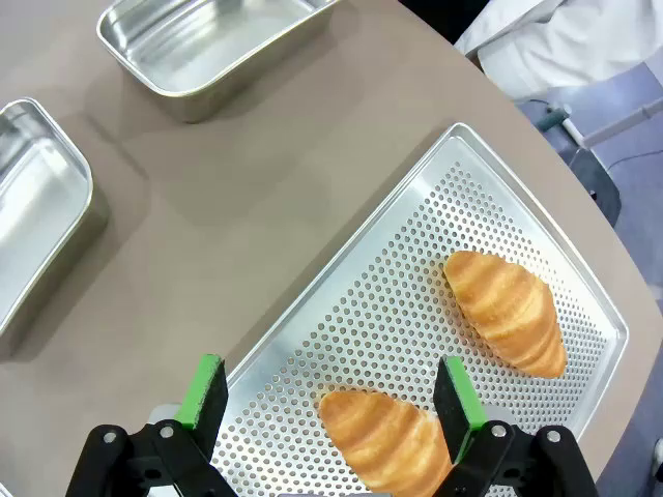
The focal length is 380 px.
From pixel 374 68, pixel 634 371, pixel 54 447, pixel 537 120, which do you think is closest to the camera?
pixel 54 447

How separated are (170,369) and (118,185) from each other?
0.457ft

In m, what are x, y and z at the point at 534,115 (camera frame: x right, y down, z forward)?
(0.921, -0.642, 1.465)

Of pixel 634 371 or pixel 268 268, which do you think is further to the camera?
pixel 634 371

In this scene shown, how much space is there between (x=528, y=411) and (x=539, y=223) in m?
0.17

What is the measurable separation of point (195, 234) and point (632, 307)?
0.46m

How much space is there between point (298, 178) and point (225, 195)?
0.06m

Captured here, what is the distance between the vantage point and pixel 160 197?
25.2 centimetres

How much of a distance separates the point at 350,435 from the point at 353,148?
0.21m

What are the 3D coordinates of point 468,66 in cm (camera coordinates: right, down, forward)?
(13.7, -19.0, 32.8)

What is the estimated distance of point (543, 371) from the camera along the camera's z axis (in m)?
0.26

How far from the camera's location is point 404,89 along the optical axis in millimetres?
306

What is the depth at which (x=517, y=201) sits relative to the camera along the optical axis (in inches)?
12.34

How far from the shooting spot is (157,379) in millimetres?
234

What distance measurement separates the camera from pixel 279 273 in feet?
0.86

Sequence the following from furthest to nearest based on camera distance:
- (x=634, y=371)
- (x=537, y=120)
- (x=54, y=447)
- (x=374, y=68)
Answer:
(x=537, y=120)
(x=634, y=371)
(x=374, y=68)
(x=54, y=447)

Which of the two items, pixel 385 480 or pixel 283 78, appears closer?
pixel 385 480

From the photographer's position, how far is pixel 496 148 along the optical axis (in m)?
0.32

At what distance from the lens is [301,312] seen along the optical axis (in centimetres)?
26.0

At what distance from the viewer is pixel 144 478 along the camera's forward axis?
8.1 centimetres

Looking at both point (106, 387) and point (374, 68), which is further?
point (374, 68)

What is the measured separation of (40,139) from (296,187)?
0.21m

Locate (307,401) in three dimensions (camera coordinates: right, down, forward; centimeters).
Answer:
(-1.8, 10.3, 25.2)
